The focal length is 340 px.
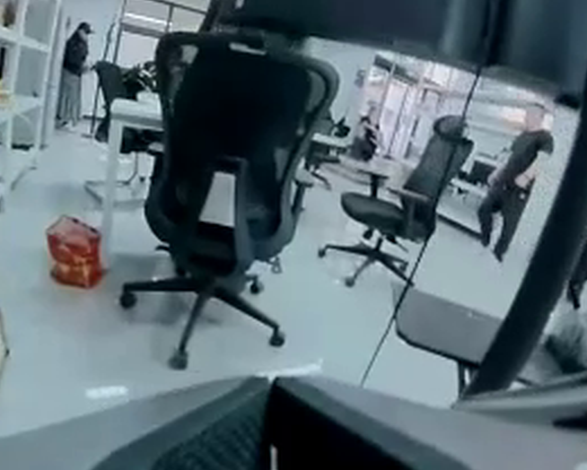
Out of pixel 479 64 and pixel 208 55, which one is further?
pixel 208 55

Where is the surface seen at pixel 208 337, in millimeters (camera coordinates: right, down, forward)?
(-314, 392, 1238)

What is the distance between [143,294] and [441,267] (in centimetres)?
232.1

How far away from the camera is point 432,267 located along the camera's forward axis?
268.5cm

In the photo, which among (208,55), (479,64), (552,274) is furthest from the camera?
(208,55)

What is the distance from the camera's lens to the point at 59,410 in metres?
0.75

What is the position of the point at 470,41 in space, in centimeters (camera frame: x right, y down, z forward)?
(23.2, -24.2, 37.6)

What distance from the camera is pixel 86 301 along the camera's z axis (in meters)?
1.19

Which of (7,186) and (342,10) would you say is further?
(7,186)

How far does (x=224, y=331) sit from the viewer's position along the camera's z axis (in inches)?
51.53

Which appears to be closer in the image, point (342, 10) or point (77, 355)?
point (342, 10)

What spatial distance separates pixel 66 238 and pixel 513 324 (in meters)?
1.39

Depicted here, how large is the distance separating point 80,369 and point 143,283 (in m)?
0.42

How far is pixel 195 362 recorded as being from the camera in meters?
1.10

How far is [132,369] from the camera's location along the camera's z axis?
97.7 cm

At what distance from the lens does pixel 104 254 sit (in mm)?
1373

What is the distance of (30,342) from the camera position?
2.978 ft

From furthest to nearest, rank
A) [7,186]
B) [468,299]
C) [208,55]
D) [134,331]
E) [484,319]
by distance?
1. [468,299]
2. [7,186]
3. [134,331]
4. [208,55]
5. [484,319]

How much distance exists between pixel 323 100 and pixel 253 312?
819mm

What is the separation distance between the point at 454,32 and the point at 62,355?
126.0 centimetres

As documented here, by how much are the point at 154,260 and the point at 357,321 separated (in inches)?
41.53

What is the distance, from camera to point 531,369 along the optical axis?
460 millimetres

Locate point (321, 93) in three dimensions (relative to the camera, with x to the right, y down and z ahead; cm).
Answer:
(8.2, -38.6, 88.6)
